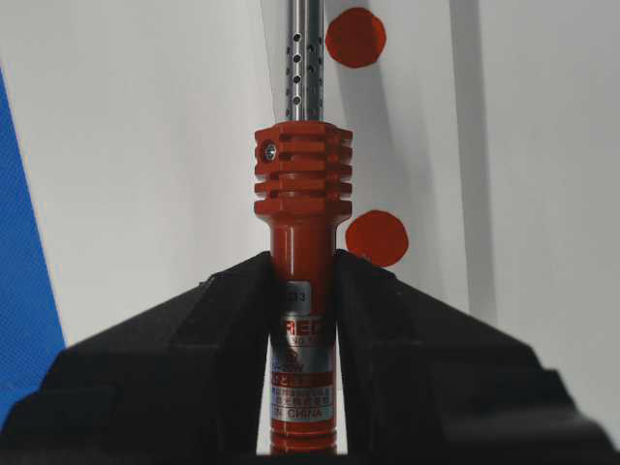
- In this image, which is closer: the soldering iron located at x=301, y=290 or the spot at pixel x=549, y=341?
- the soldering iron located at x=301, y=290
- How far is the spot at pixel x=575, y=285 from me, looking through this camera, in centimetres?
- ~21.9 centimetres
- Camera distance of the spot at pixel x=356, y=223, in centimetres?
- ~19.1 centimetres
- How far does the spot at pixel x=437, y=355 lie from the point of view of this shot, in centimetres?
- ~8.2 centimetres
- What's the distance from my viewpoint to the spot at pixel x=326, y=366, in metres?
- ~0.149 metres
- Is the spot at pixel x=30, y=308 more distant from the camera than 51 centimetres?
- no
